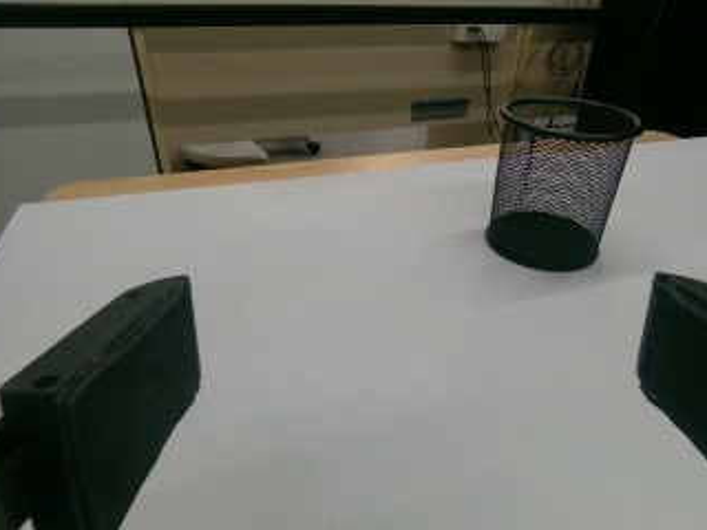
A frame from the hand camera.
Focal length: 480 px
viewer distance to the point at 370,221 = 38.8 cm.
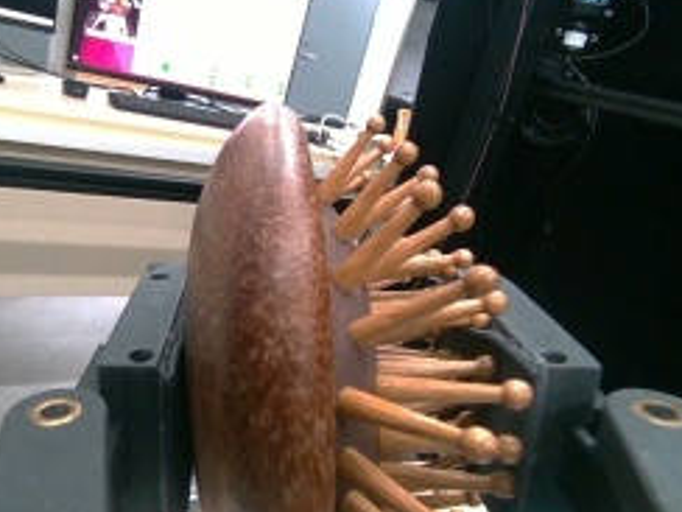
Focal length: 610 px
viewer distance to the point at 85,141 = 114.8 cm.
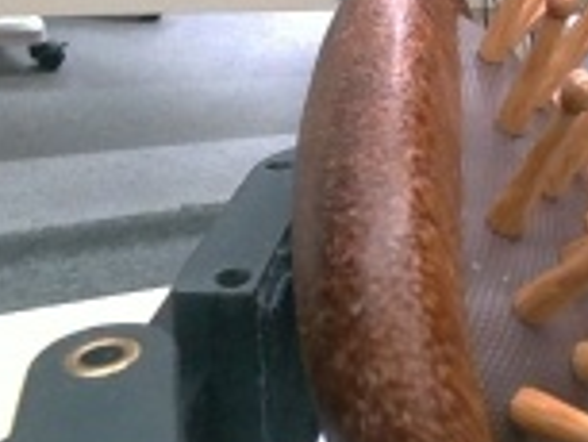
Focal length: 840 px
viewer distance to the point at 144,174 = 153.1 cm.
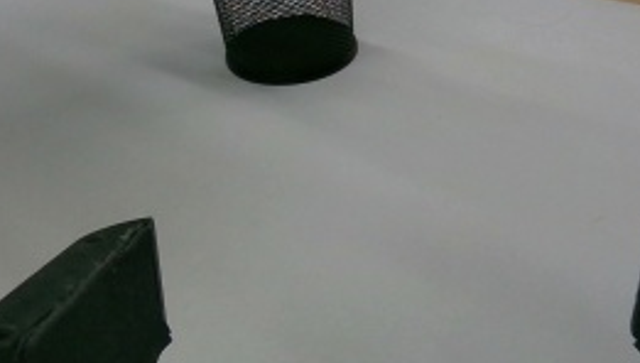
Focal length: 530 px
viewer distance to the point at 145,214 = 24.0 cm.
